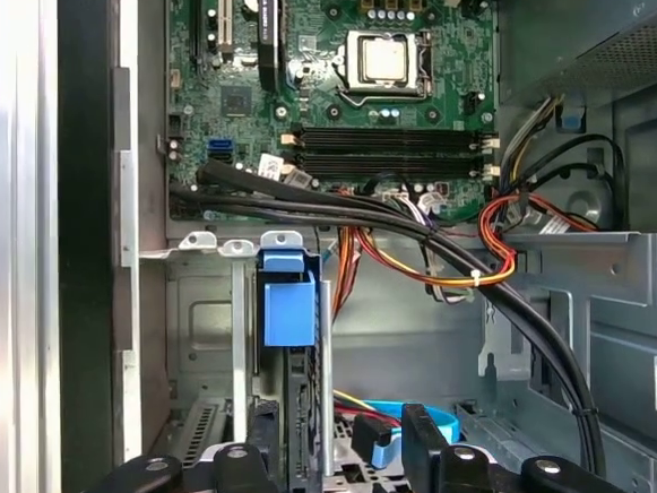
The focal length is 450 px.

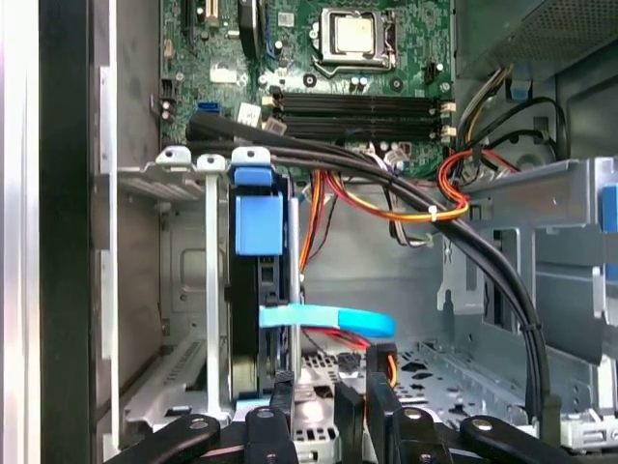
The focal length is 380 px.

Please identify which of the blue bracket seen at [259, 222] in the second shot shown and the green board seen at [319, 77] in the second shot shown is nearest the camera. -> The blue bracket.
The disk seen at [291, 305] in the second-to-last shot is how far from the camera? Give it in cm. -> Roughly 18.6 cm.
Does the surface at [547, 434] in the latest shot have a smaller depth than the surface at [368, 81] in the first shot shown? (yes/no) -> Yes.
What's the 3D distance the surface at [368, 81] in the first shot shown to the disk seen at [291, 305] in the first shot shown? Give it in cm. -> Roughly 20.8 cm.
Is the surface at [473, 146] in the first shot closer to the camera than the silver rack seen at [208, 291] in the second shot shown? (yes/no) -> No.
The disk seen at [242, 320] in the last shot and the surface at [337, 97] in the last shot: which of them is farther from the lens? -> The surface at [337, 97] in the last shot.
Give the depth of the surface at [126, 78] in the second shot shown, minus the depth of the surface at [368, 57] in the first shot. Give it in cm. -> -9.6 cm.
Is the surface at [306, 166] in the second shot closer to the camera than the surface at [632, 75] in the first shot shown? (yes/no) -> Yes.
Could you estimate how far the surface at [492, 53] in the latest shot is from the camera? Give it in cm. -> Roughly 29.9 cm.
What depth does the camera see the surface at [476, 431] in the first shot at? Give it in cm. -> Roughly 31.6 cm.
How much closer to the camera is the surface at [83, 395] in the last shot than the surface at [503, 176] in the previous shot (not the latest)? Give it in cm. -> 19.0 cm.
